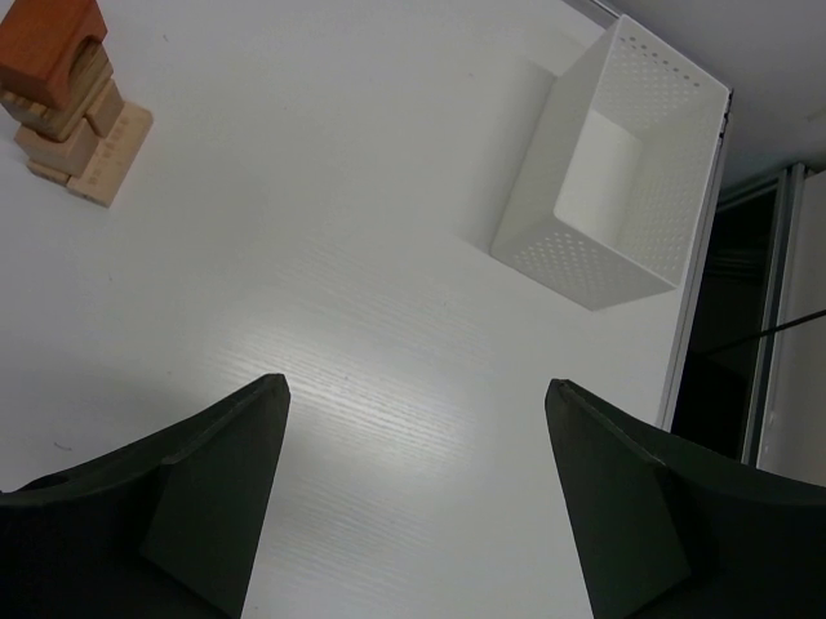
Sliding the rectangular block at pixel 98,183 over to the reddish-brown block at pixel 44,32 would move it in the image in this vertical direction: up.
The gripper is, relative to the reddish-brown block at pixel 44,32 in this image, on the right.
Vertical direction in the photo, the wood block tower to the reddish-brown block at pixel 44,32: up.
